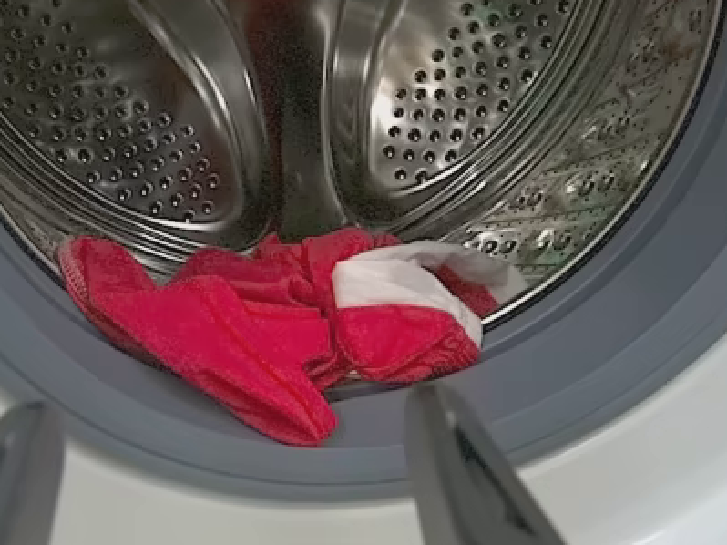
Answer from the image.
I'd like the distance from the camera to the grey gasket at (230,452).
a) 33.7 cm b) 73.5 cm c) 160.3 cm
a) 33.7 cm
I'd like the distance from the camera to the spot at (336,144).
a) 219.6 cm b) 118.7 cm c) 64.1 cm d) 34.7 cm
c) 64.1 cm
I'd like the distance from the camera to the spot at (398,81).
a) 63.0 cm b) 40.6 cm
a) 63.0 cm
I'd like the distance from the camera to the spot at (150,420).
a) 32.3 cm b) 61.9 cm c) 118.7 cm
a) 32.3 cm
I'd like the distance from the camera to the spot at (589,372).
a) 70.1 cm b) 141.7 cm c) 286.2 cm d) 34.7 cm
d) 34.7 cm
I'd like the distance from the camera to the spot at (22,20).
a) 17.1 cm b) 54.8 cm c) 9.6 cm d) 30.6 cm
b) 54.8 cm
